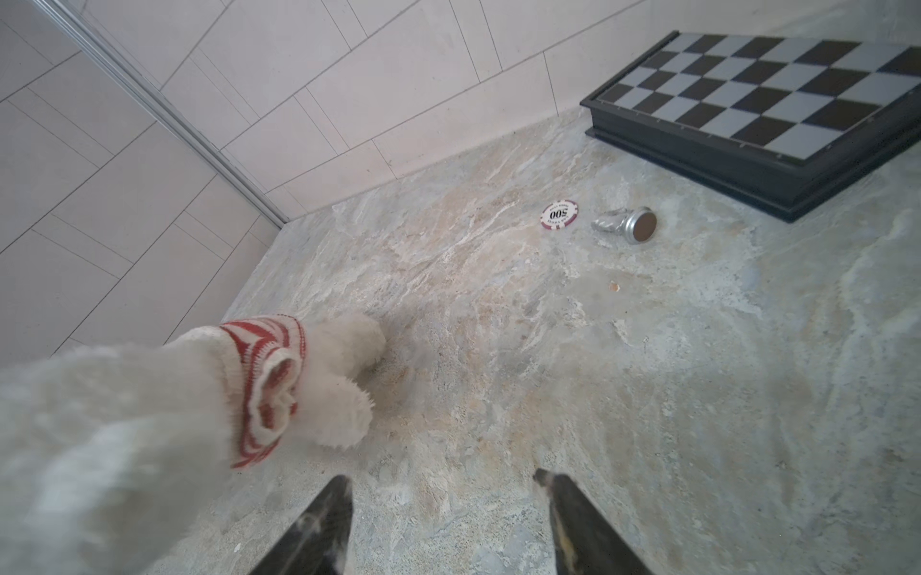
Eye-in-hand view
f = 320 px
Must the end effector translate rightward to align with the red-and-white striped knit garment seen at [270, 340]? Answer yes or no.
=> no
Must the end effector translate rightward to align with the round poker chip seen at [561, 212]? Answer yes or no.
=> yes
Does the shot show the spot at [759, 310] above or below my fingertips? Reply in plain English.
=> The spot at [759, 310] appears above the fingertips in the shot.
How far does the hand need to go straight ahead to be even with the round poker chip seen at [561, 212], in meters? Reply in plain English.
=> Along where the gripper points, the separation between its tips and the round poker chip seen at [561, 212] is 0.302 meters.
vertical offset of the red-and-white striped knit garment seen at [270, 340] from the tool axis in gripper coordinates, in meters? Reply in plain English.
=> For the arm to point straight at the red-and-white striped knit garment seen at [270, 340], its up/down shift in gripper coordinates is 0.040 meters down.
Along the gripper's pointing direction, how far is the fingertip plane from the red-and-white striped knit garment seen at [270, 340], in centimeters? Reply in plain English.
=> Depth-wise, along the approach, the red-and-white striped knit garment seen at [270, 340] lies in front of the fingers by 14.6 centimeters.
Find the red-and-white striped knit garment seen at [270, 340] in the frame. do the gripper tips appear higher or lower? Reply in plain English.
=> The gripper tips are lower in the frame.
